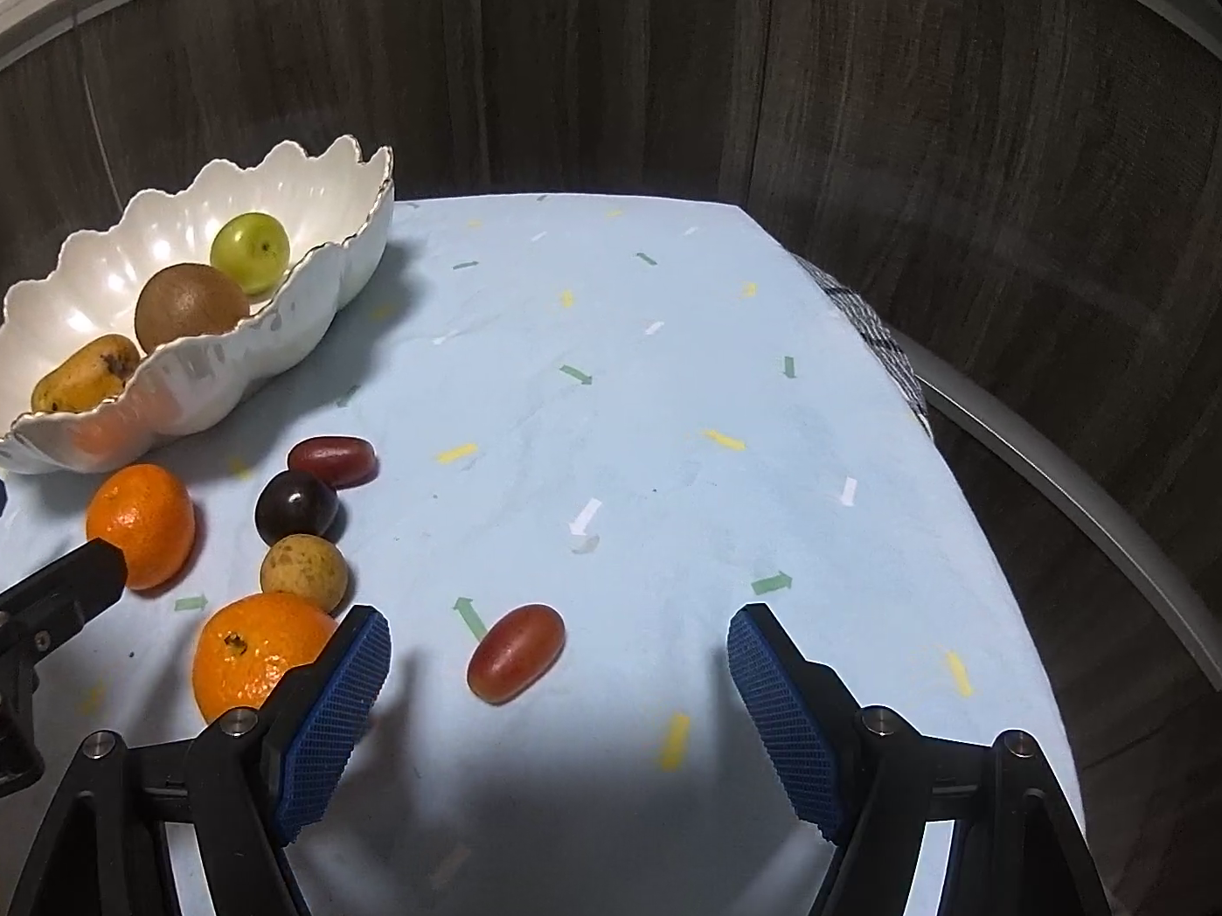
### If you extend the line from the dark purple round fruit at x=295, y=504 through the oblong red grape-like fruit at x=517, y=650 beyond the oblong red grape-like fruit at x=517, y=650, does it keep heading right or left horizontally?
Right

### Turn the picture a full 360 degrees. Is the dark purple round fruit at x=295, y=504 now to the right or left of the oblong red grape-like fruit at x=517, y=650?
Left

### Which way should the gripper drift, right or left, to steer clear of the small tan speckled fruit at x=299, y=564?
Right

